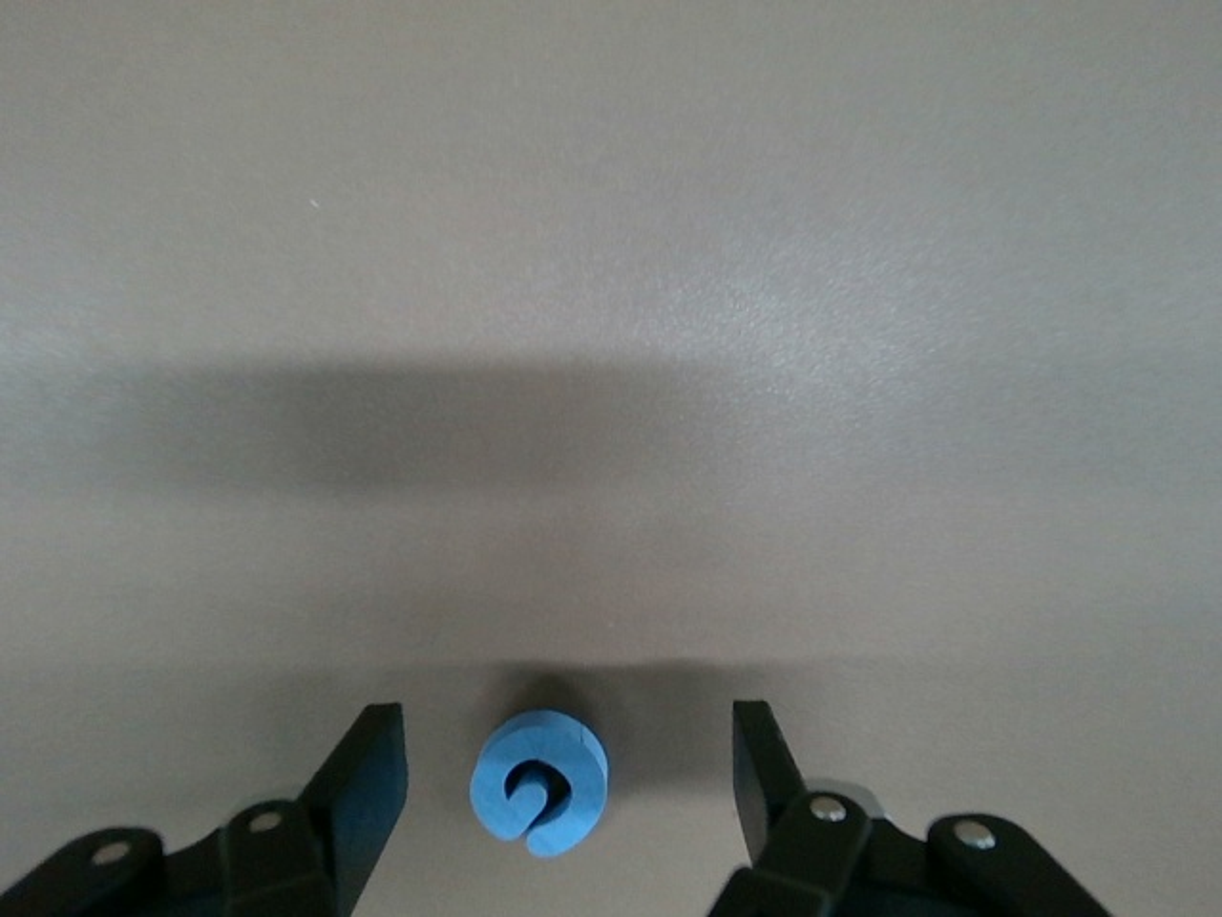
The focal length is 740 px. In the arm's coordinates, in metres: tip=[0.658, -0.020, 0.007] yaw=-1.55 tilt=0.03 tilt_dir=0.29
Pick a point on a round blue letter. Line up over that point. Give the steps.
Round blue letter: at (541, 782)
Where the gripper would land: (569, 713)
Error right in the image ~ -0.006 m
Error up in the image ~ -0.016 m
Image right, in the arm's axes = (cos(yaw), sin(yaw)) = (cos(-1.55), sin(-1.55)) = (0.021, -1.000)
Image up, in the arm's axes = (-sin(yaw), cos(yaw)) = (1.000, 0.021)
Move = error right * image right + error up * image up = -0.006 * (0.021, -1.000) + (-0.016) * (1.000, 0.021) = (-0.016, 0.006) m
New position = tip + move = (0.658, -0.020) + (-0.016, 0.006) = (0.642, -0.014) m
Length of the move = sqrt((-0.016)**2 + 0.006**2) = 0.017 m
Already lined up (within 0.02 m)? 0.017 < 0.02, so yes
